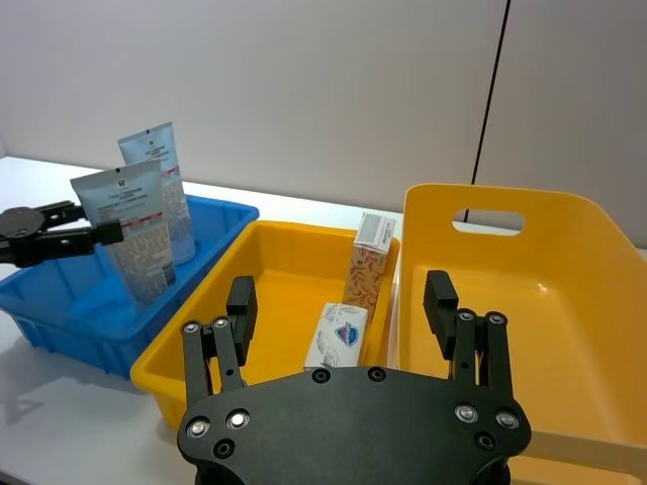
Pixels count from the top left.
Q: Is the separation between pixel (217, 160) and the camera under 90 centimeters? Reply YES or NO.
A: YES
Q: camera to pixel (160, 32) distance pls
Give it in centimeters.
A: 57
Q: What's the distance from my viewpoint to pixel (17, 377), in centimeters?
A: 38
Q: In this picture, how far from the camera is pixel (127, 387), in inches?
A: 15
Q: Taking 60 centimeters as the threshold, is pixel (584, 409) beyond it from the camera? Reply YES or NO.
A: NO
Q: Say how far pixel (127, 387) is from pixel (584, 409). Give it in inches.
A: 16
